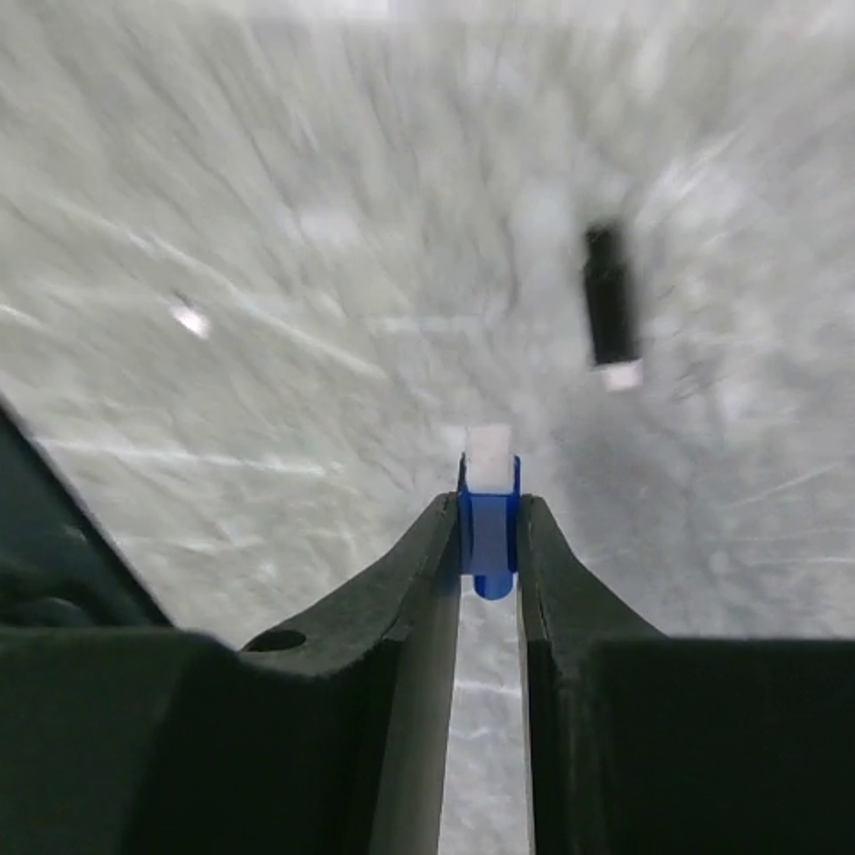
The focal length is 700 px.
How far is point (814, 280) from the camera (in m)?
0.17
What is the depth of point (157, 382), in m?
0.20
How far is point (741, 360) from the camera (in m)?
0.18
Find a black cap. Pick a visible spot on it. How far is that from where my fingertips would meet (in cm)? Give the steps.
Where the fingertips would meet: at (488, 510), depth ≈ 14.9 cm
Black cap: at (608, 303), depth ≈ 17.5 cm
Forward = object depth - fingertip depth = 17.5 - 14.9 = 2.6 cm
Right of the fingertips ≈ 2.9 cm
Down from the fingertips ≈ -4.8 cm
Distance = √(forward² + right² + down²) = √(2.6² + 2.9² + (-4.8)²) = 6.2 cm
